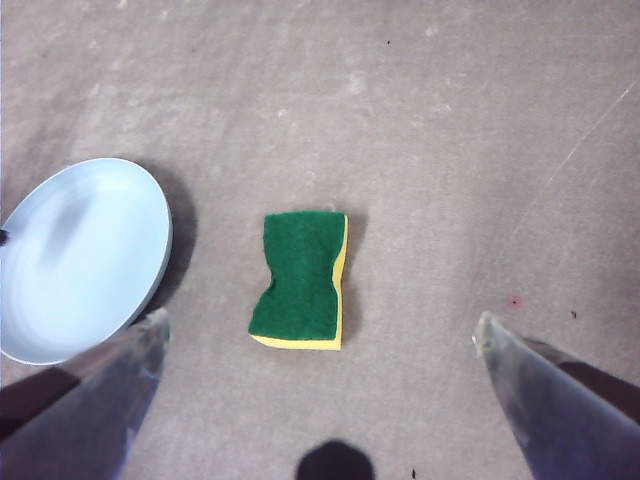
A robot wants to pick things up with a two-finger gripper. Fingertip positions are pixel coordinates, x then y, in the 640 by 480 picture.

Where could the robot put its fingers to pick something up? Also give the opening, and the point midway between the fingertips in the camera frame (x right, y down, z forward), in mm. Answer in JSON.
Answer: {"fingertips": [[262, 283], [358, 283]], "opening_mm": 80, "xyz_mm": [-15, 36, 358]}

